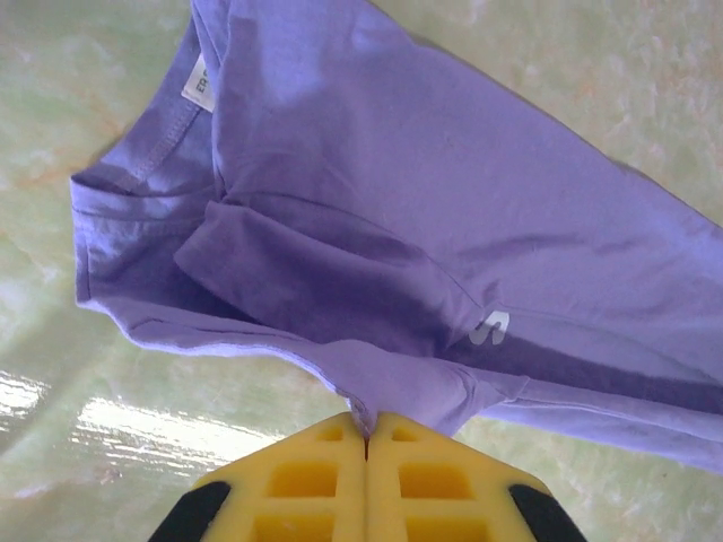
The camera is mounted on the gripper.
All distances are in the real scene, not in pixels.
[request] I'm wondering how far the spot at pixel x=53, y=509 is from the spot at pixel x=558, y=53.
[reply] Approximately 40.3 cm.
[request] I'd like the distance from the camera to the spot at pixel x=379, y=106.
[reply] Approximately 25.3 cm.
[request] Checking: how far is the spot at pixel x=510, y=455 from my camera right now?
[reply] Approximately 33.6 cm.
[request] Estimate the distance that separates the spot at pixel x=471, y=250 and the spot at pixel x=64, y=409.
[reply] Approximately 24.5 cm.
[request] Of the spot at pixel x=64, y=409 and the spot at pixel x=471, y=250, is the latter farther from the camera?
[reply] Yes.
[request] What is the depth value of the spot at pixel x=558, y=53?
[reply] Approximately 30.1 cm.
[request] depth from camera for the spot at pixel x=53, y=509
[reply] Approximately 22.2 cm.
